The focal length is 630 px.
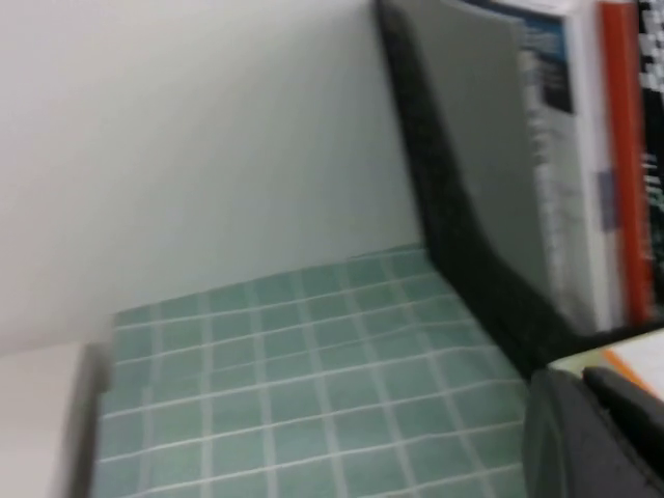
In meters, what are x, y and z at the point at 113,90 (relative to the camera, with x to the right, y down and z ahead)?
(-0.187, -0.141, 0.544)

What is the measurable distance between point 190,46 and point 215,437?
32.5cm

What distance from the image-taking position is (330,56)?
0.563 m

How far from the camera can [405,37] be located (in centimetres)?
48.2

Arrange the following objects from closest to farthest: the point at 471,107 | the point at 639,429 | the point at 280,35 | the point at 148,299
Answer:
1. the point at 639,429
2. the point at 471,107
3. the point at 280,35
4. the point at 148,299

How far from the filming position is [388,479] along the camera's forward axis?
447 mm

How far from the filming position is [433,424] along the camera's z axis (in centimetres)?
48.1

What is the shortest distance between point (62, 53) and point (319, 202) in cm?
26.1

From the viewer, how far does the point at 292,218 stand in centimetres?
63.7

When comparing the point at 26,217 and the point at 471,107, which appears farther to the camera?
the point at 26,217

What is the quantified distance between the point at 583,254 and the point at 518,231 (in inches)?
2.02

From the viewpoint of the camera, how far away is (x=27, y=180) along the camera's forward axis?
568 millimetres

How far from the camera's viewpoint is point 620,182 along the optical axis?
0.367m

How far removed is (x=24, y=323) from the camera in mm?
639

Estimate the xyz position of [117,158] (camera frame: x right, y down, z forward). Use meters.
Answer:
(-0.194, -0.088, 0.574)

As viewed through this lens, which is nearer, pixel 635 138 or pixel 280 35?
pixel 635 138

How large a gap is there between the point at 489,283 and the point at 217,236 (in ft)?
0.894

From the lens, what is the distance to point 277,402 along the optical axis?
523mm

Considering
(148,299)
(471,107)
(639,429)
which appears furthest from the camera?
(148,299)

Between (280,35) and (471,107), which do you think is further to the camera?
(280,35)

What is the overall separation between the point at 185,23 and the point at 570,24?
335 mm

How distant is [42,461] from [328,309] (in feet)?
0.902

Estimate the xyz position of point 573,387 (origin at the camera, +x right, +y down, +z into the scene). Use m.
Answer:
(0.039, 0.021, 0.103)
